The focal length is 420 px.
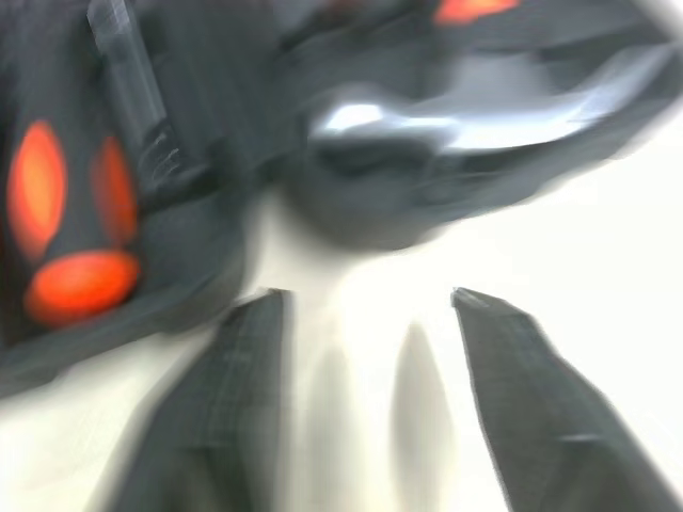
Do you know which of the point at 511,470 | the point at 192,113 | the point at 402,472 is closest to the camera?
the point at 511,470

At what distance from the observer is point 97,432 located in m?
0.100

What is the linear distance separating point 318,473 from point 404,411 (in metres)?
0.026

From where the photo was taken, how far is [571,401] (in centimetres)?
6.1

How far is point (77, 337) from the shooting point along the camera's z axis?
0.083 metres

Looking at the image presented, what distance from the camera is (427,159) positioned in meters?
0.120

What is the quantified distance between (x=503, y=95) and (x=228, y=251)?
92 millimetres

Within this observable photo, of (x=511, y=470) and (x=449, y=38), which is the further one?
(x=449, y=38)

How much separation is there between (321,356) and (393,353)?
19mm

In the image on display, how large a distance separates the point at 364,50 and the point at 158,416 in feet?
0.392

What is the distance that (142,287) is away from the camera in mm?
106

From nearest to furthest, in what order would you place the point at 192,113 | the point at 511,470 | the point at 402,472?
1. the point at 511,470
2. the point at 402,472
3. the point at 192,113

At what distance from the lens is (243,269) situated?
0.111 m

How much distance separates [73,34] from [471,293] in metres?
0.148

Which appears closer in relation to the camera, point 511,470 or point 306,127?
point 511,470

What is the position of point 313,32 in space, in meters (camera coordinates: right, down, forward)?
(-0.009, -0.073, 0.136)

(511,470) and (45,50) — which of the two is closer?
(511,470)

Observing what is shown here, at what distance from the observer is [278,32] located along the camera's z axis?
0.135 meters

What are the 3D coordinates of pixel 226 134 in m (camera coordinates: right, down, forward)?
(-0.032, -0.034, 0.116)

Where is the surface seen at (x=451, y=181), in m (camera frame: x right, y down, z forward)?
(0.032, -0.022, 0.120)

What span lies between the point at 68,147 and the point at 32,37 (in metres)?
0.052

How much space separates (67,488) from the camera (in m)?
0.095

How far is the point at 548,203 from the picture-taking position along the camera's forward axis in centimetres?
13.6
